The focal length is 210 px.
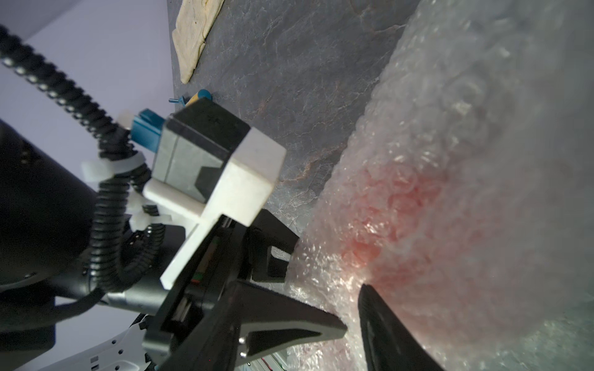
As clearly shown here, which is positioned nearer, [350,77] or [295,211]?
[350,77]

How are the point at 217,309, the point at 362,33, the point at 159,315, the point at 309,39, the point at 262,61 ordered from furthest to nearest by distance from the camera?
the point at 262,61 → the point at 309,39 → the point at 362,33 → the point at 159,315 → the point at 217,309

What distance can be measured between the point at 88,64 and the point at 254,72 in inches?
19.60

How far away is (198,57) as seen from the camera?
1.306 ft

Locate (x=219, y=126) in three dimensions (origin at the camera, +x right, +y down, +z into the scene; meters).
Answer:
(-0.031, -0.020, 0.082)

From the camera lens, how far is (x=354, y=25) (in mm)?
180

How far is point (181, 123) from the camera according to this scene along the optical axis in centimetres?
7.6

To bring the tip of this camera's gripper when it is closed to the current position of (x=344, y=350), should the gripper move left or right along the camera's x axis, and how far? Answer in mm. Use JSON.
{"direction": "right", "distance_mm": 27}

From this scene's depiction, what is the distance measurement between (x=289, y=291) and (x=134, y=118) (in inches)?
5.11

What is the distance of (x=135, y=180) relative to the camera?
92 millimetres

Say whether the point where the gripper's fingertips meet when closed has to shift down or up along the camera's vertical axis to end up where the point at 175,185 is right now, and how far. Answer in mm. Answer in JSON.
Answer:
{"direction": "up", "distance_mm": 49}

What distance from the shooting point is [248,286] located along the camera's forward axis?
11.0 centimetres

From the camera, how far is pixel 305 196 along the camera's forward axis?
0.24 meters

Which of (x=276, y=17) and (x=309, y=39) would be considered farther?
(x=276, y=17)

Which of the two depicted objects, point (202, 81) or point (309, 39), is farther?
point (202, 81)

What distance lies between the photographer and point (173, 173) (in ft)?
0.27

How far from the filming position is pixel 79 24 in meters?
0.47

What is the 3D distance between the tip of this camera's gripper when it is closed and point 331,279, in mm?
38

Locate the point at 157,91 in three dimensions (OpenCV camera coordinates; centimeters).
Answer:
(-38.6, -23.0, 57.3)

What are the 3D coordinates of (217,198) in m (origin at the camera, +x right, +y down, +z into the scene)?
(-0.033, 0.007, 0.086)

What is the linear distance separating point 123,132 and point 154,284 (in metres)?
0.08

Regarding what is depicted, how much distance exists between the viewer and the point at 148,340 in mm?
105

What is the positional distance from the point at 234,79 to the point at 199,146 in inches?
11.20

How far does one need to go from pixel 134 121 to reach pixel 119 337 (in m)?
0.42

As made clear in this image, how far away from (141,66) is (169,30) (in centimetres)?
11.5

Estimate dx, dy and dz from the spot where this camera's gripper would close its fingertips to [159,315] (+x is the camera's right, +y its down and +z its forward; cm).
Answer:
(-7.3, 1.5, 1.4)

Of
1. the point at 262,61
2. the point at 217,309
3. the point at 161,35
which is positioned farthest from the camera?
the point at 161,35
